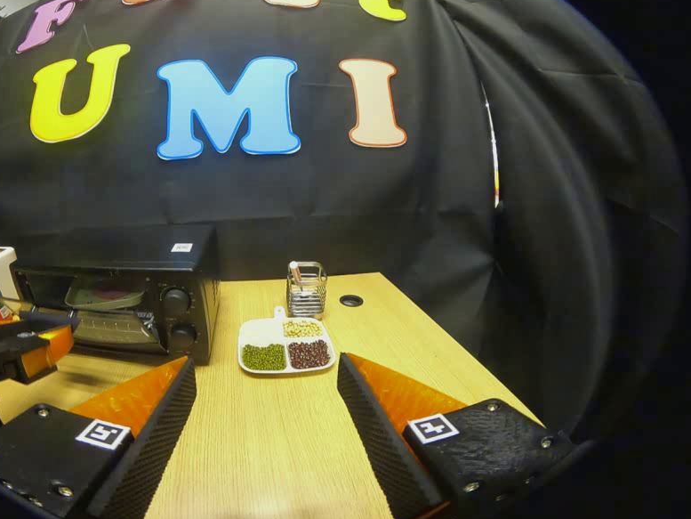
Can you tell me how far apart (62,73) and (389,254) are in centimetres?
120.8

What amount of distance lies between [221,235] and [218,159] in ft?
0.72

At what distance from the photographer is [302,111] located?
0.65 m

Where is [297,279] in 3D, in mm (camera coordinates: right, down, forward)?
(-96, 47, 566)

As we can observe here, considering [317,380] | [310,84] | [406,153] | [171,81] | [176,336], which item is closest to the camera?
[176,336]

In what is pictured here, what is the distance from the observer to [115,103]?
452mm

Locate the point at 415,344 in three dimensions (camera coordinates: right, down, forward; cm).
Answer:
(14.2, 17.9, 51.2)

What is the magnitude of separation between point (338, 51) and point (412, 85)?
266 mm

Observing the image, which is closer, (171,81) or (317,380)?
(317,380)

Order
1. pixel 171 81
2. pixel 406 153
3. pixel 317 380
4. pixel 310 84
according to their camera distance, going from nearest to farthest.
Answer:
pixel 317 380
pixel 171 81
pixel 310 84
pixel 406 153

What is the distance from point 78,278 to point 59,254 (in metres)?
0.12

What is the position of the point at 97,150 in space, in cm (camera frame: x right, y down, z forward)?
(-62.2, -33.0, 47.1)

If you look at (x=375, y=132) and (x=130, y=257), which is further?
(x=375, y=132)

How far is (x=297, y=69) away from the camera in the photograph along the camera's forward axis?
61.4 cm

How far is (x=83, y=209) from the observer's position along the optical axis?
0.50m

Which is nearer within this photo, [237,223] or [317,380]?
[317,380]

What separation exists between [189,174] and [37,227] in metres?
0.52

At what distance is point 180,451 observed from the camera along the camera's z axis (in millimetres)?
216

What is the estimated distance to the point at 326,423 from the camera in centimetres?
31.5

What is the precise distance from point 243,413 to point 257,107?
74.0cm

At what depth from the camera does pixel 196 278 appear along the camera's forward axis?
33.1 centimetres

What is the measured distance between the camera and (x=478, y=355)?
1.07 metres

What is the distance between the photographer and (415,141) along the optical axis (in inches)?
31.38
